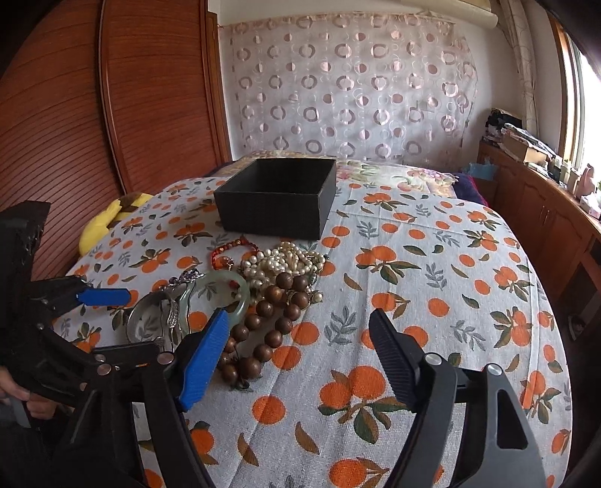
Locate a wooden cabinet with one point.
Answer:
[544, 209]

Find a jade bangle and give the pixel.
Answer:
(226, 295)

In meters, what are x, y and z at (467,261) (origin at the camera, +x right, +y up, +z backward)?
(0.191, -0.009, -0.213)

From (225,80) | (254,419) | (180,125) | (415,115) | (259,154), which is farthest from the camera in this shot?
(225,80)

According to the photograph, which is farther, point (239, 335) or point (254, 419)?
point (239, 335)

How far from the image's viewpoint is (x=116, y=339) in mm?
162

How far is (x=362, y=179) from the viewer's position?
1.081 meters

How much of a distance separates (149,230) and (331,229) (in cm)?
28.0

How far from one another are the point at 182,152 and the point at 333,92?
55.34 inches

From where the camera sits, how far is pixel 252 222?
0.869ft

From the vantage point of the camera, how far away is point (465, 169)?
136.2cm

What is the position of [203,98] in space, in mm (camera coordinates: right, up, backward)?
(-560, 904, -1053)

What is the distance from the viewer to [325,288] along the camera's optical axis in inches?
8.05

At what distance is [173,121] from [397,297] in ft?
4.048

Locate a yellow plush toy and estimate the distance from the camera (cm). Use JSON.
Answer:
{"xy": [108, 220], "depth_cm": 48.2}

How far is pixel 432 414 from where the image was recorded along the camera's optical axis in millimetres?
46

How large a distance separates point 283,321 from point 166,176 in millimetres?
1109

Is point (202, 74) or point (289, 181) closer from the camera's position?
point (289, 181)

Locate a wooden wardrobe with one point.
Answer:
(94, 113)

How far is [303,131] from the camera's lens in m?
1.957

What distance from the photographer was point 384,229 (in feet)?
0.880

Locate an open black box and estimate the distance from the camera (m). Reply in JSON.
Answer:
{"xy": [278, 199], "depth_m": 0.235}

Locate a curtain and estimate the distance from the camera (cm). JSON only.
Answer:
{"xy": [350, 90], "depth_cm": 159.8}
